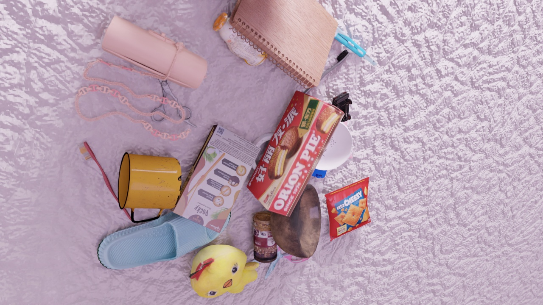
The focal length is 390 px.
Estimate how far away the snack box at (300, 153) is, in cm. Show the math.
Opposite edges: (321, 100), (264, 207)
Real size parallel to the image plane ~ 24.6 cm
Size in pixels = sqrt((321 - 264)**2 + (207 - 100)**2) = 121 px
Depth = focal length * real size / size in pixels = 390 * 24.6 / 121 = 79.3 cm
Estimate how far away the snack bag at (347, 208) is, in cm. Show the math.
Opposite edges: (368, 177), (330, 239)
Real size parallel to the image plane ~ 18.6 cm
Size in pixels = sqrt((368 - 330)**2 + (239 - 177)**2) = 73 px
Depth = focal length * real size / size in pixels = 390 * 18.6 / 73 = 99.4 cm
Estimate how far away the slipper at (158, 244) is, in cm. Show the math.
Opposite edges: (100, 263), (203, 226)
Real size parallel to the image plane ~ 22.2 cm
Size in pixels = sqrt((203 - 100)**2 + (263 - 226)**2) = 109 px
Depth = focal length * real size / size in pixels = 390 * 22.2 / 109 = 79.4 cm
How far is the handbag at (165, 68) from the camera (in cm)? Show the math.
Opposite edges: (76, 91), (191, 130)
Real size parallel to the image plane ~ 19.6 cm
Size in pixels = sqrt((191 - 76)**2 + (130 - 91)**2) = 121 px
Depth = focal length * real size / size in pixels = 390 * 19.6 / 121 = 63.2 cm
